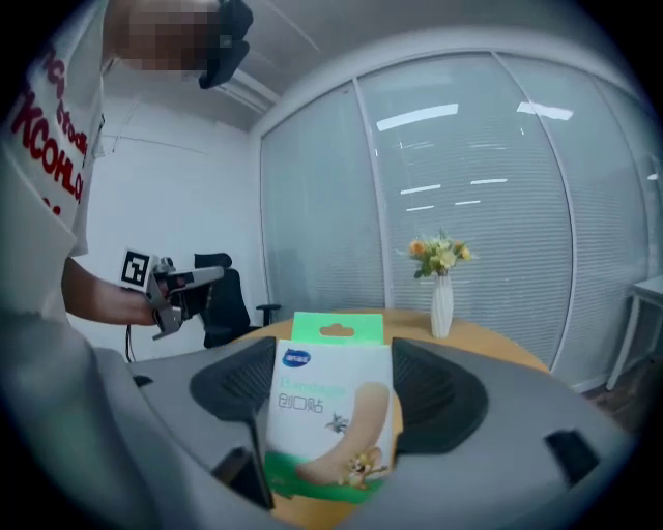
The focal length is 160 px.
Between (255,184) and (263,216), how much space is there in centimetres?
37.2

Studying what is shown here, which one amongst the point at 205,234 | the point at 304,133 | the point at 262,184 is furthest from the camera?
the point at 262,184

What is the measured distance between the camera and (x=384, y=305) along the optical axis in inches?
33.25

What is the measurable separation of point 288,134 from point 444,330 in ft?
5.61

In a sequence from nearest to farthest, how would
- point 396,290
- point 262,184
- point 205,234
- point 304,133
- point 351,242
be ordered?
point 396,290, point 351,242, point 304,133, point 205,234, point 262,184

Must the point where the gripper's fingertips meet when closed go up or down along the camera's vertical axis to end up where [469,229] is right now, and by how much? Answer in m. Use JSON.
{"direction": "up", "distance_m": 0.213}

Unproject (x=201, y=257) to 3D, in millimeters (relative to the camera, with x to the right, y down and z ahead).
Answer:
(-1064, -50, 1060)

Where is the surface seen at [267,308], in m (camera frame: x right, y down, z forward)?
(-0.559, 0.400, 1.281)

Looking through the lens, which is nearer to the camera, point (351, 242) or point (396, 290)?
point (396, 290)

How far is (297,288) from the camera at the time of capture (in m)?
1.20

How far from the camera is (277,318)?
1.38m

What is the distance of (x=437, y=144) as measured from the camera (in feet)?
1.97

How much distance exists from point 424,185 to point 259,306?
149.5 cm

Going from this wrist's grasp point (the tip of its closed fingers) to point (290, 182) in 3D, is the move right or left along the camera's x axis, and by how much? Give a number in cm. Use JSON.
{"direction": "left", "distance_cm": 32.2}

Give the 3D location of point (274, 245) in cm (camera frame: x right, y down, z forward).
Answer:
(-50.1, -15.1, 130.4)

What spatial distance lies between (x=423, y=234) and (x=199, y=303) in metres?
0.88

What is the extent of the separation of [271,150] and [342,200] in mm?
978

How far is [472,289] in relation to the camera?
1.948ft

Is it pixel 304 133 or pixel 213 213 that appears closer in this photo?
pixel 304 133

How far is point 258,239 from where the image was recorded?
138.0 centimetres

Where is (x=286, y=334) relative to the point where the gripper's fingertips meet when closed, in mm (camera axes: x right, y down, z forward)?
(-171, 227, 461)

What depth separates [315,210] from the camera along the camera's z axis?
41.18 inches

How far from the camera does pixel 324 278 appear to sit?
1.05 metres

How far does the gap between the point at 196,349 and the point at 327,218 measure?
1.48 m

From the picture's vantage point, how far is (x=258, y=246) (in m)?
1.38

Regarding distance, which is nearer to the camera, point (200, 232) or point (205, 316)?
point (205, 316)

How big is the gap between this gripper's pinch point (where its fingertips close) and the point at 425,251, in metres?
0.43
